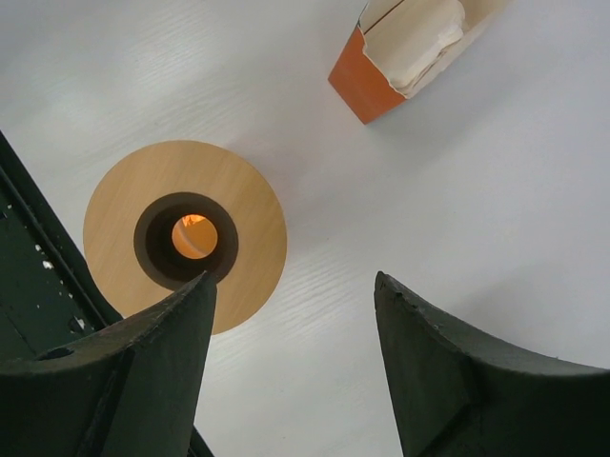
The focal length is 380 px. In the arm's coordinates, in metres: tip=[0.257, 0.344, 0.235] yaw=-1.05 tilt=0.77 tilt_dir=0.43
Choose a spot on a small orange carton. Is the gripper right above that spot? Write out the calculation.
Small orange carton: at (367, 80)
Going straight down, the gripper lands at: (286, 251)
Error right in the image: about 0.059 m
Error up in the image: about 0.114 m
Image right, in the arm's axes = (cos(yaw), sin(yaw)) = (cos(-1.05), sin(-1.05)) = (0.498, -0.867)
Image up, in the arm's axes = (-sin(yaw), cos(yaw)) = (0.867, 0.498)
Move = error right * image right + error up * image up = 0.059 * (0.498, -0.867) + 0.114 * (0.867, 0.498) = (0.128, 0.006) m
New position = tip + move = (0.257, 0.344) + (0.128, 0.006) = (0.385, 0.350) m
Length of the move = sqrt(0.128^2 + 0.006^2) = 0.128 m
Lined up (within 0.02 m)? 0.128 >= 0.02, so no
